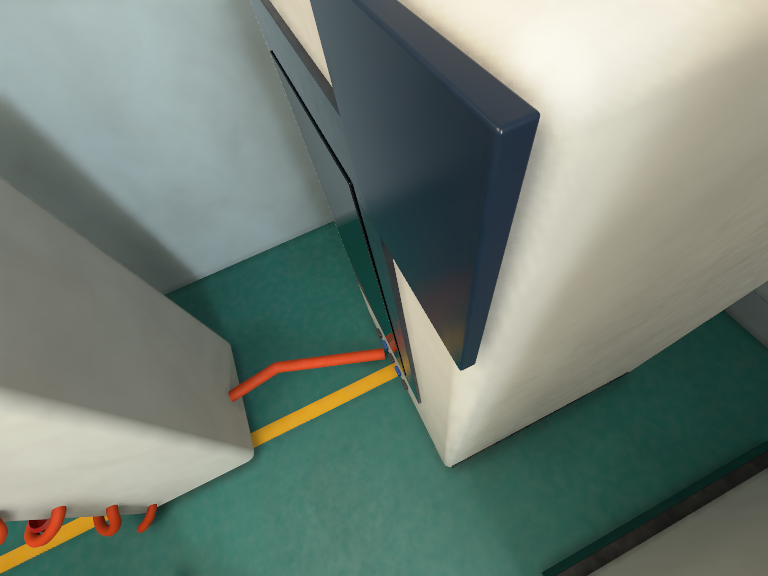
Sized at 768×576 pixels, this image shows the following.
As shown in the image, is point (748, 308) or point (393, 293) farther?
point (748, 308)

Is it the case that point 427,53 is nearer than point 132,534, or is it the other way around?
point 427,53

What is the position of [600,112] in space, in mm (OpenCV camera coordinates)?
(73, -59, 119)

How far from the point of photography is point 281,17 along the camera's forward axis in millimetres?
433

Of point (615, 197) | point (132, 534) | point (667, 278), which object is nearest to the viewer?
point (615, 197)

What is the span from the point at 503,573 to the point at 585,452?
0.56m

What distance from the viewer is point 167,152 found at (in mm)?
1567

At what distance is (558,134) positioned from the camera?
122mm

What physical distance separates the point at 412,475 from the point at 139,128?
1841 mm

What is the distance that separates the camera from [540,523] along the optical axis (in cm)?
136.5

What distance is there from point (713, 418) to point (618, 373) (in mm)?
564

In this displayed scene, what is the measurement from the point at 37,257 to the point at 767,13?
129.5 cm

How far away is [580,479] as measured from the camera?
55.87 inches

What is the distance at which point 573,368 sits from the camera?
62.0cm

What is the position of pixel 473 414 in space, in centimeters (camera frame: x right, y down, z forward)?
(13.8, 19.5, 54.4)

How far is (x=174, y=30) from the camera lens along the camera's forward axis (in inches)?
49.76

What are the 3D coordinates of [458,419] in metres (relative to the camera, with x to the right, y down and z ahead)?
(0.123, 0.217, 0.584)

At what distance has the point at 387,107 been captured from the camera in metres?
0.17

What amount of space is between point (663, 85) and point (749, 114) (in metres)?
0.08

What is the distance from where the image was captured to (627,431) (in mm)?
1481

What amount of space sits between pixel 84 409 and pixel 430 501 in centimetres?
123.8

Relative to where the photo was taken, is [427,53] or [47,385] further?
[47,385]

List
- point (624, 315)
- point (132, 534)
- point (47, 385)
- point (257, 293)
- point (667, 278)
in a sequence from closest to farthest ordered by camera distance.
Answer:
point (667, 278), point (624, 315), point (47, 385), point (132, 534), point (257, 293)
